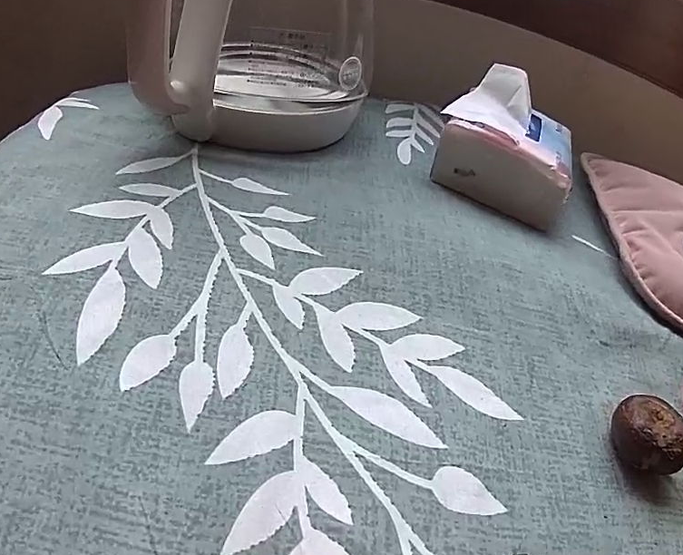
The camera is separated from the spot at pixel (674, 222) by 38cm.
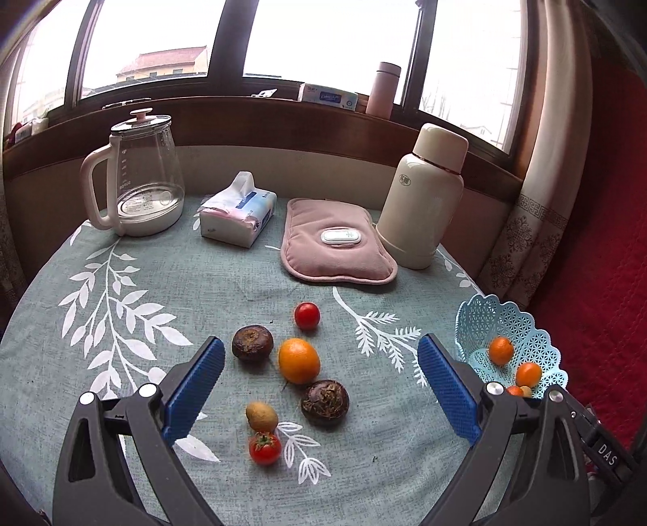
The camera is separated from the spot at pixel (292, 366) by 21cm.
